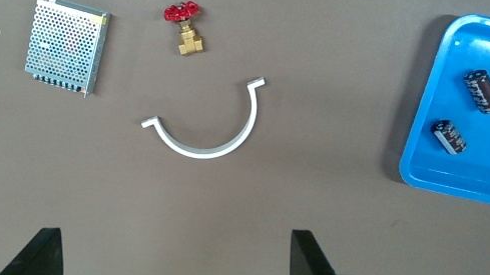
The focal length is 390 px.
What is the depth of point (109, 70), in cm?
61.0
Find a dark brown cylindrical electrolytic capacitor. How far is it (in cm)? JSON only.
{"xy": [479, 82], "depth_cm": 55.4}
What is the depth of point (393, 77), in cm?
58.6
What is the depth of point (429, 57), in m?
0.577
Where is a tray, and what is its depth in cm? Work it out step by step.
Pixel: (476, 42)
Edges: (458, 19), (458, 195)
Size in pixels = 195 - 19 = 176 px
True size: about 26.3 cm
Distance from the camera = focal length * true size / size in pixels = 390 * 26.3 / 176 = 58.3 cm
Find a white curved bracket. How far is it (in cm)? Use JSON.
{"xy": [202, 154], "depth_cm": 60.7}
